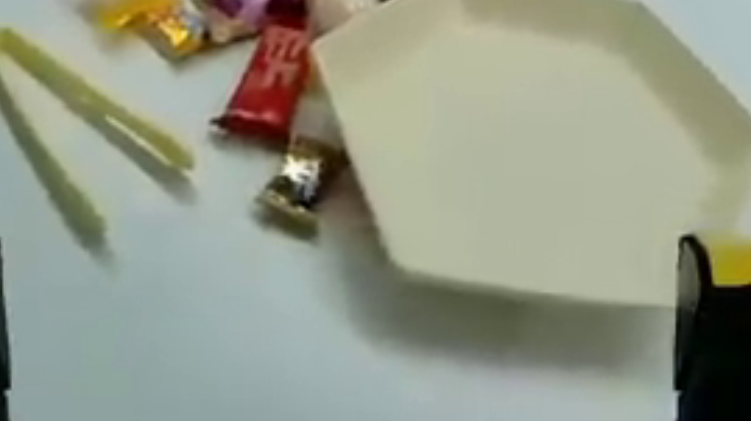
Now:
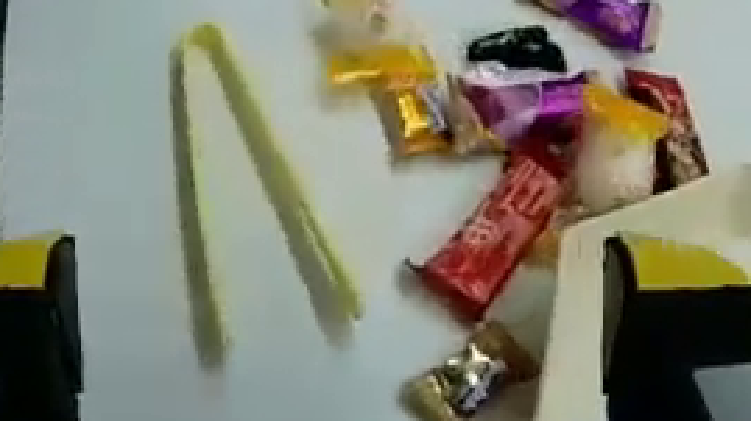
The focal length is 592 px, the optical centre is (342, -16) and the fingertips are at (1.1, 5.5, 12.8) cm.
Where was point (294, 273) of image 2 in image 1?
[131, 164]
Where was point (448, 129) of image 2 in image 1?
[205, 31]
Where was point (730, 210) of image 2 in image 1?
[463, 4]
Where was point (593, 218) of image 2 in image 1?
[332, 32]
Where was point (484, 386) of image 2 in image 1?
[314, 179]
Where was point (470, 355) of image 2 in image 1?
[292, 165]
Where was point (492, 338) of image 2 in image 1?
[304, 149]
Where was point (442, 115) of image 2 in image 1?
[198, 24]
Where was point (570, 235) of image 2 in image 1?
[318, 50]
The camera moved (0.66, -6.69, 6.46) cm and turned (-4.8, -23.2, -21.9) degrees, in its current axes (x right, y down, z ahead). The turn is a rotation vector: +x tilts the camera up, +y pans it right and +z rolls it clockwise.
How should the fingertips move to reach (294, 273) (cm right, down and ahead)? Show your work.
Match in image 1: (131, 164)
Lens distortion: too large to triangulate
Estimated depth ≈ 19.1 cm
Right of the camera ≈ -1.7 cm
Down from the camera ≈ 10.3 cm
From the fingertips = (right, down, depth) - fingertips = (-1.7, 10.3, 19.1) - (1.1, 5.5, 12.8) = (-2.8, 4.8, 6.3) cm
Between the fingers? no
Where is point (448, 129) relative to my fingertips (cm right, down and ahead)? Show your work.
Match in image 1: (205, 31)
Lens distortion: small
With the camera's turn undone = (205, 31) rotated by (4.8, 23.2, 21.9) degrees = (444, -27)
Shift in y = -27 - 129 = -156 px
Pixels from centre = -27 - (-16) = -11 px
Depth = (focal length × move down - pixels from centre × move ahead) / shift = (592 × (-6.69) - (-11) × 6.46) / (-156) = (-3960.48 - (-71.06)) / (-156) = -3889.42 / (-156) = 24.9 cm
Right of the camera ≈ 4.6 cm
Down from the camera ≈ 6.3 cm
From the fingertips = (right, down, depth) - fingertips = (4.6, 6.3, 24.9) - (1.1, 5.5, 12.8) = (3.5, 0.8, 12.1) cm
Between the fingers? no
